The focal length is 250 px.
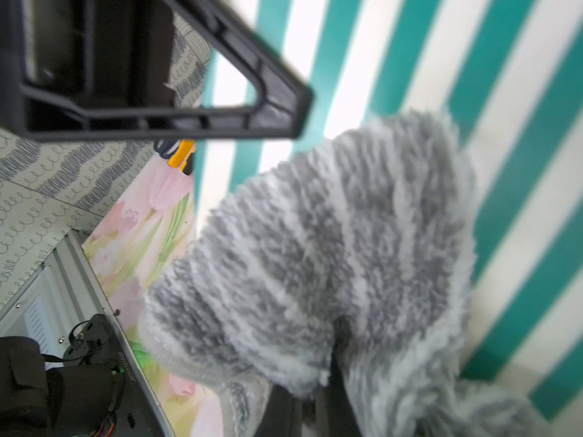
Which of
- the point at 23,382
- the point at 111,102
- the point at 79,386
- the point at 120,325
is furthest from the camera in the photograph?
the point at 120,325

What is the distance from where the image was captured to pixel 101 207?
50.3cm

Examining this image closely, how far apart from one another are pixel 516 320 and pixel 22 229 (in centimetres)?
63.3

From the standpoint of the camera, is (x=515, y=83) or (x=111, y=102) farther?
(x=111, y=102)

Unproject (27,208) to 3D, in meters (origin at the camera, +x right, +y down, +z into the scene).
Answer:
(-0.433, -0.015, 0.428)

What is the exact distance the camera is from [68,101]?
0.071 meters

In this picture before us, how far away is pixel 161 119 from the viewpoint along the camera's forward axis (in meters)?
0.076

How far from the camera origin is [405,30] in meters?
0.059

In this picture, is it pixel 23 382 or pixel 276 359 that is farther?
pixel 23 382

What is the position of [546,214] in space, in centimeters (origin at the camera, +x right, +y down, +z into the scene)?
(6.8, -0.1, 6.2)

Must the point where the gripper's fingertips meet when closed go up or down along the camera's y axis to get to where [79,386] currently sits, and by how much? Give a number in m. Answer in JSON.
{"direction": "down", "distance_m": 0.117}

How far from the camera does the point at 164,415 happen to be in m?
0.276

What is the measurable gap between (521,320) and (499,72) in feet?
0.223

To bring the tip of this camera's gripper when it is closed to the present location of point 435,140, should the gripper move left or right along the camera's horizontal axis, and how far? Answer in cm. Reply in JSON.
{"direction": "right", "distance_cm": 3.0}

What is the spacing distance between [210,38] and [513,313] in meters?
0.119

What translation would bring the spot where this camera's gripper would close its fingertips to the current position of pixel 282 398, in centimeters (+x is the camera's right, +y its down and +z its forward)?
(-0.8, -0.4, -2.9)

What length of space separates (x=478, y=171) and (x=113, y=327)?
43.8 centimetres

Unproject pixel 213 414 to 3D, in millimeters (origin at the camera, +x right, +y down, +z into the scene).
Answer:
(-78, 185, 256)

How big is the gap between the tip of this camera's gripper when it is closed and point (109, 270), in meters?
0.422

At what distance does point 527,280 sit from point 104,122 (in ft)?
0.436

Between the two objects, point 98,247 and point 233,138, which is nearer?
point 233,138

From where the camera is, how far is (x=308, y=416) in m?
0.070

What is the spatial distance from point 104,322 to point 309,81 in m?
0.417

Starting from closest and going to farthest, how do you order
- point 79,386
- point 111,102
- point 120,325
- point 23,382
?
point 111,102
point 23,382
point 79,386
point 120,325

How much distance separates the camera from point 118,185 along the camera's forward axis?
1.668 ft

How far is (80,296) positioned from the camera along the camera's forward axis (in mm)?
403

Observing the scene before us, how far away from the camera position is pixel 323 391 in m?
0.068
